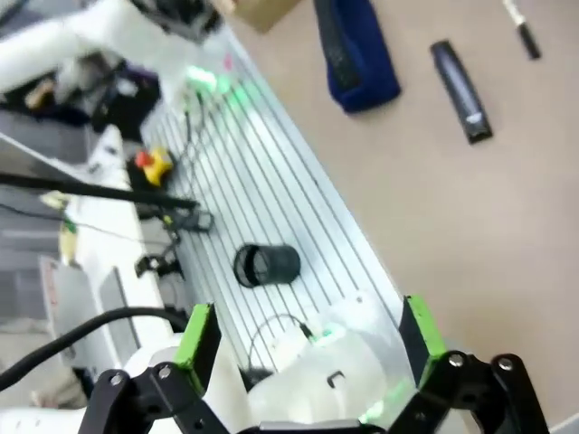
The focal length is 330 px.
In this picture, how far from the camera is the black cylinder near (265,263) (cm)?
Answer: roughly 56.6 centimeters
Distance of the navy case near (356,50) from the lens (cm)?
Answer: roughly 33.7 centimeters
Estimate the actual length of the black cylinder near (265,263). In cm, please.
Answer: roughly 12.4 centimeters
Q: distance between the black cylinder near (265,263) and the navy case near (356,50) (cm)?
Answer: roughly 37.0 centimeters
Ignore everything else; how wide is the black cylinder near (265,263) (cm)?
Answer: roughly 6.9 centimeters
